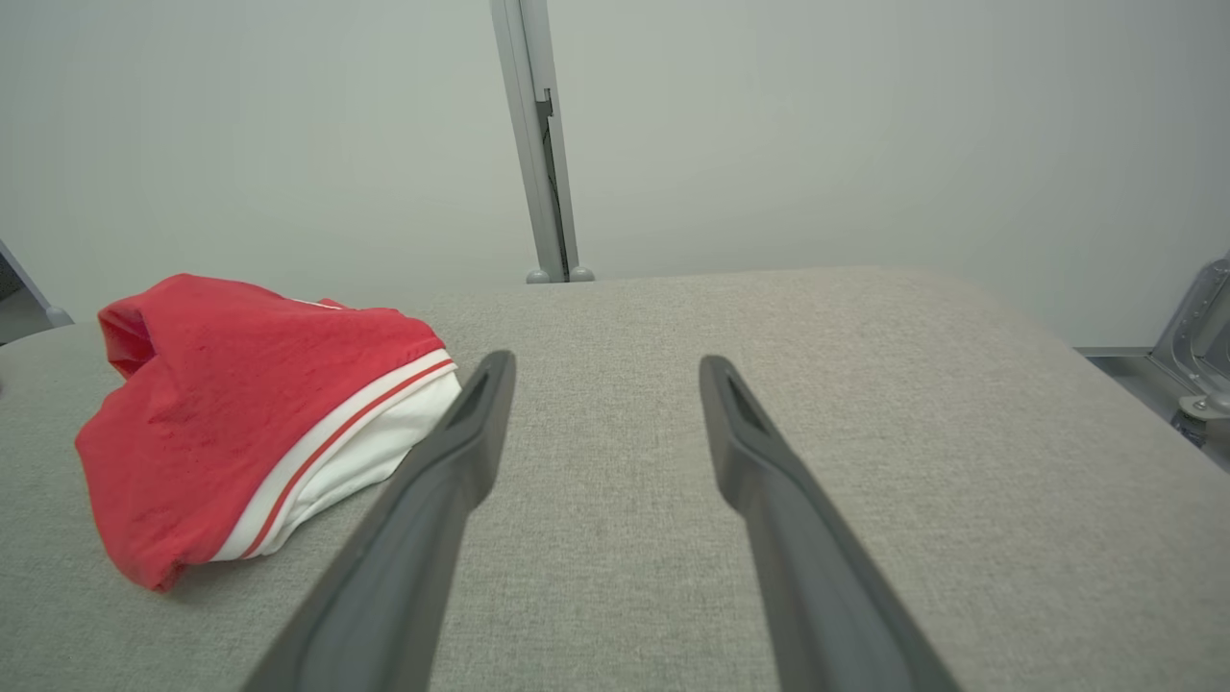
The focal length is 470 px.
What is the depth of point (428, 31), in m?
0.578
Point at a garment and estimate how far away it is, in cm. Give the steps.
Position in the image: (275, 405)
Endpoints: (218, 280), (302, 521)
Size in the image = sqrt((302 - 218)^2 + (521 - 280)^2) = 255 px
True size ≈ 13.3 cm
Depth = focal length * true size / size in the image = 470 * 13.3 / 255 = 24.5 cm
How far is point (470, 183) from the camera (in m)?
0.682
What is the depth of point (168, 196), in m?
0.721
